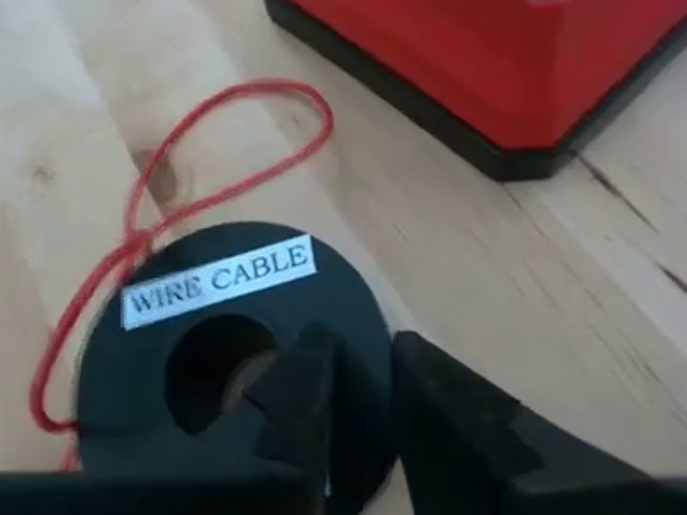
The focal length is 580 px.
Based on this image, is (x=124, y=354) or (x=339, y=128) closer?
(x=124, y=354)

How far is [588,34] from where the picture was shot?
0.120 m

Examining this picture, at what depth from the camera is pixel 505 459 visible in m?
0.062

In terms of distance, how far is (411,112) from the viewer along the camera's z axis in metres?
0.162

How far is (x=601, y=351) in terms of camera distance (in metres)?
0.134

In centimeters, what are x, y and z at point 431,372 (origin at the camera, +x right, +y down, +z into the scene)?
(1.3, 1.7, 8.5)

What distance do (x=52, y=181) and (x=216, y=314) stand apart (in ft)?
0.328

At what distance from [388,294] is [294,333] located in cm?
4.0

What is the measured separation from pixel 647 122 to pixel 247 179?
0.109 m

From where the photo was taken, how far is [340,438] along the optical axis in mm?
106

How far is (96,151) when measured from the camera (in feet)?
0.595

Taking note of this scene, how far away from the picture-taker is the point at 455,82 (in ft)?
0.460

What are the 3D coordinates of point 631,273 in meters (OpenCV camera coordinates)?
(0.068, 0.004, 0.139)

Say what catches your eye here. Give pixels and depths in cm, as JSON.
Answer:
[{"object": "flat black spool", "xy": [183, 314], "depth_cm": 11.9}]

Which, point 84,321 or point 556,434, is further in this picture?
point 84,321

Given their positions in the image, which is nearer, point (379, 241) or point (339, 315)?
point (339, 315)

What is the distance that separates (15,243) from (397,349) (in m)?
0.139

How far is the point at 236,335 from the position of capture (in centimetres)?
12.5
